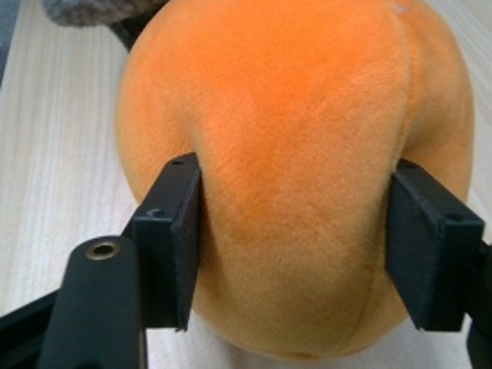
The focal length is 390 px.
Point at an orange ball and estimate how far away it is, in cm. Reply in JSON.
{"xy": [292, 74], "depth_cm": 8.1}
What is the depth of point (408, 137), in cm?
8.3
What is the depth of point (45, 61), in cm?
23.6
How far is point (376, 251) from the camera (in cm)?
8.3
